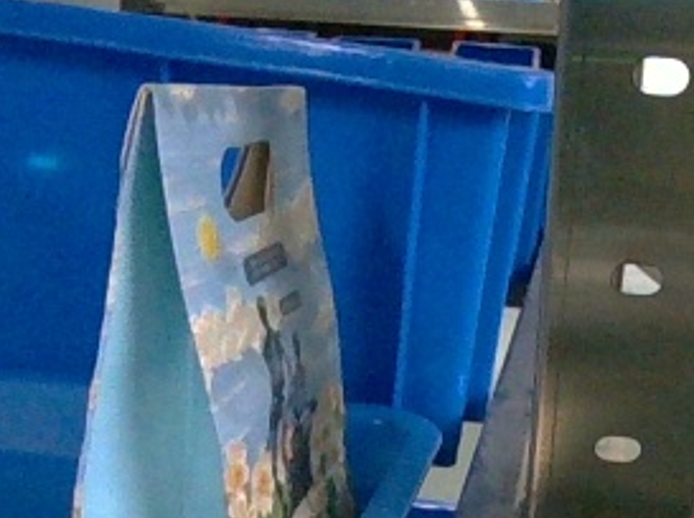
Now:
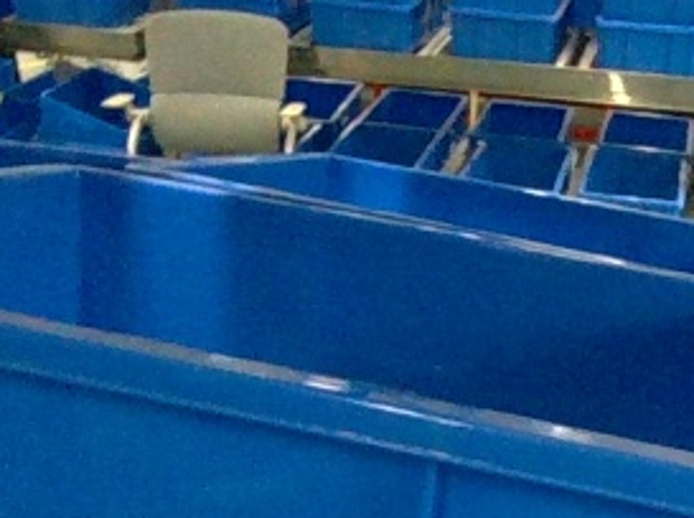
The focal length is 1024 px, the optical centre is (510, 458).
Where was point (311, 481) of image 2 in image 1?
[70, 97]
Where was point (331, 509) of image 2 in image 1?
[90, 121]
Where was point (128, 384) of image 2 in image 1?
out of view
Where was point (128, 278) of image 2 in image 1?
out of view
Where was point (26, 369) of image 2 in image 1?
out of view
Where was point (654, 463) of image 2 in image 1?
[334, 51]
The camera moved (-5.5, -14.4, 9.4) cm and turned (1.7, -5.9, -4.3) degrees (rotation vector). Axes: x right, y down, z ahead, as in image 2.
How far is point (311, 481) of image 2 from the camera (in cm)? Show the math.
Match in image 1: (70, 97)
Lens distortion: small
Corrected for the turn = (70, 97) rotated by (-1.7, 5.9, 4.3) degrees = (219, 117)
Shift in y = 117 − 481 = -364 px
Pixels from centre = 117 − 458 = -341 px
Depth = (focal length × move down − pixels from centre × move ahead) / shift = (1024 × (-14.4) − (-341) × 9.4) / (-364) = (-14745.6 − (-3205.4)) / (-364) = -11540.2 / (-364) = 31.7 cm
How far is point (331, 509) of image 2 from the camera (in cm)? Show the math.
Match in image 1: (90, 121)
Lens distortion: small
Corrected for the turn = (90, 121) rotated by (-1.7, 5.9, 4.3) degrees = (236, 140)
Shift in y = 140 − 509 = -369 px
Pixels from centre = 140 − 458 = -318 px
Depth = (focal length × move down − pixels from centre × move ahead) / shift = (1024 × (-14.4) − (-318) × 9.4) / (-369) = (-14745.6 − (-2989.2)) / (-369) = -11756.4 / (-369) = 31.9 cm
